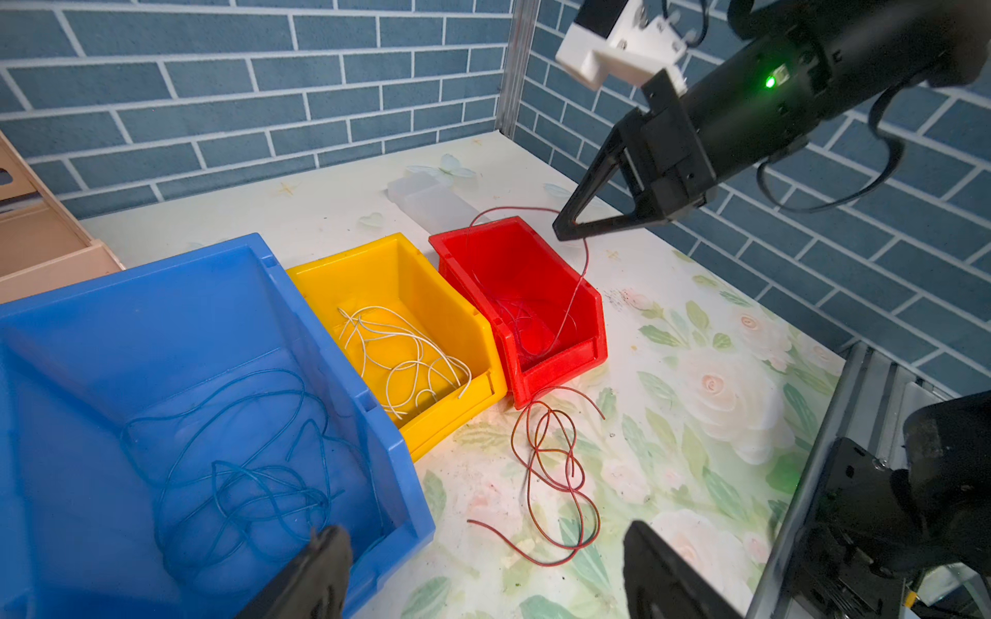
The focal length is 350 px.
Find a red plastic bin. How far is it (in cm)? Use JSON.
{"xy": [500, 265], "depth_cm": 42.1}
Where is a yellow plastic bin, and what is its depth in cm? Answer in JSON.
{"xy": [383, 274], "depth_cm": 35.3}
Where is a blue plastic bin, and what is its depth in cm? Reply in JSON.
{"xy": [118, 349], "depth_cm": 24.0}
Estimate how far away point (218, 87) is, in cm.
43.2
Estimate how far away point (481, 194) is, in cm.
56.5
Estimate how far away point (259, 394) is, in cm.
30.1
